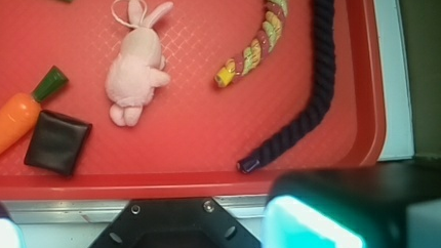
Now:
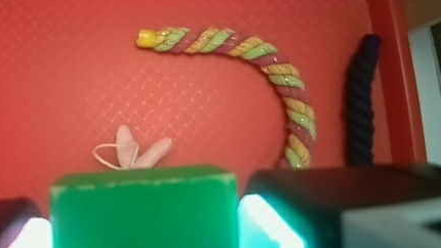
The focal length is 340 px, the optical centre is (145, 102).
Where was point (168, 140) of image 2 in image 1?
[170, 4]
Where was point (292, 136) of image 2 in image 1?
[268, 12]
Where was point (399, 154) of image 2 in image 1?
[355, 35]
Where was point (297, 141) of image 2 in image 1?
[272, 15]
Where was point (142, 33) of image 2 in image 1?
out of view
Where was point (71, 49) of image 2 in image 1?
out of view
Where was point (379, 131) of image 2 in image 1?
[340, 17]
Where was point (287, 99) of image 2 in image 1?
out of view
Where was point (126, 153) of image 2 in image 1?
[136, 15]
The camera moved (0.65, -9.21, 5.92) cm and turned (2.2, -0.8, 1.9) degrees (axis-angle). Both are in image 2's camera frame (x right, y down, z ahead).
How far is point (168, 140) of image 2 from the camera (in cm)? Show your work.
In image 1: (170, 4)
Lens distortion: small
With the camera's turn undone = (170, 4) rotated by (-2.2, 0.8, -1.9) degrees = (171, 17)
Parallax in y = 17 - 140 = -123 px
Pixels from centre = 17 - 102 = -85 px
Depth = (focal length * move down - pixels from centre * move ahead) / parallax = (340 * (-9.21) - (-85) * 5.92) / (-123) = (-3131.4 - (-503.2)) / (-123) = -2628.2 / (-123) = 21.4 cm
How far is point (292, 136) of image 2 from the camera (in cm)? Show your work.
In image 1: (268, 12)
Lens distortion: small
With the camera's turn undone = (268, 12) rotated by (-2.2, 0.8, -1.9) degrees = (269, 21)
Parallax in y = 21 - 136 = -115 px
Pixels from centre = 21 - 102 = -81 px
Depth = (focal length * move down - pixels from centre * move ahead) / parallax = (340 * (-9.21) - (-81) * 5.92) / (-115) = (-3131.4 - (-479.52)) / (-115) = -2651.88 / (-115) = 23.1 cm
